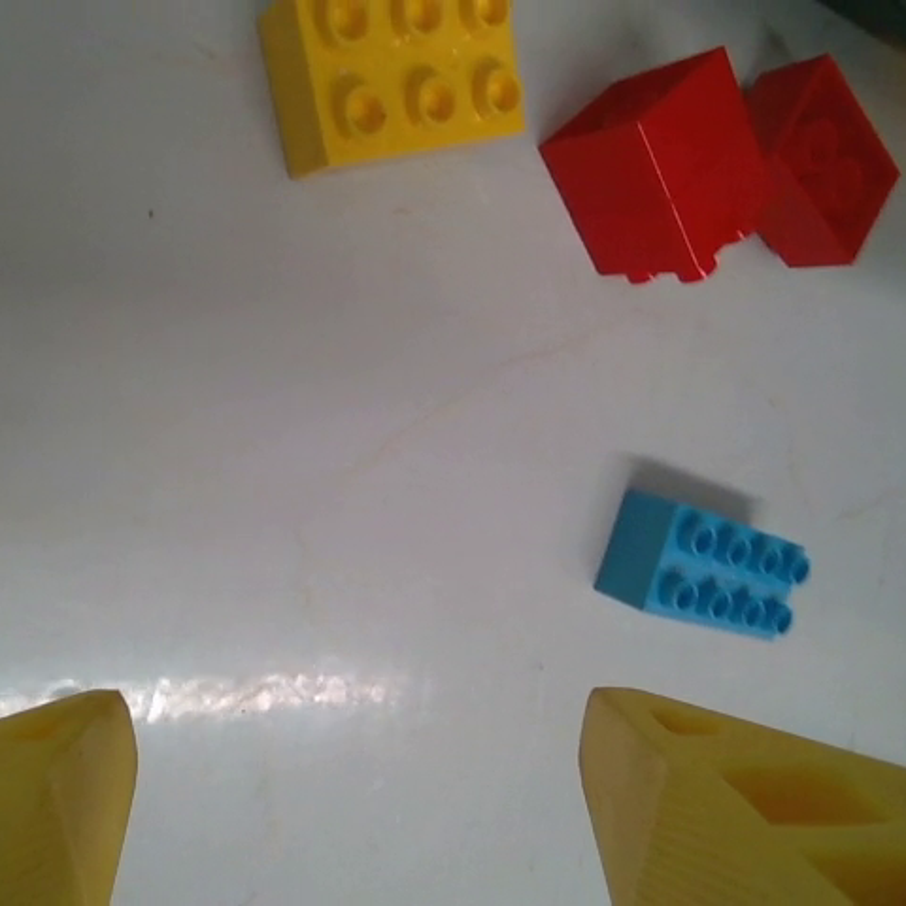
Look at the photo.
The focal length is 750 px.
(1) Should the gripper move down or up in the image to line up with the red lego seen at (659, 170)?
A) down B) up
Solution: B
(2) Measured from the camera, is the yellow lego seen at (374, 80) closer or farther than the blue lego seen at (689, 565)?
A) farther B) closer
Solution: B
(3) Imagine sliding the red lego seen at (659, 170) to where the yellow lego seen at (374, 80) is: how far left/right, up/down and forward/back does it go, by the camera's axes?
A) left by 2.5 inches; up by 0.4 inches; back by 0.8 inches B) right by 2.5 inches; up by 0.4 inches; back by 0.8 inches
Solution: A
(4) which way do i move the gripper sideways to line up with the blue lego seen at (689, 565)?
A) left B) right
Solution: B
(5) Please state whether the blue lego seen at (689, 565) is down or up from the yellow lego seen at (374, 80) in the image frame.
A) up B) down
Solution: B
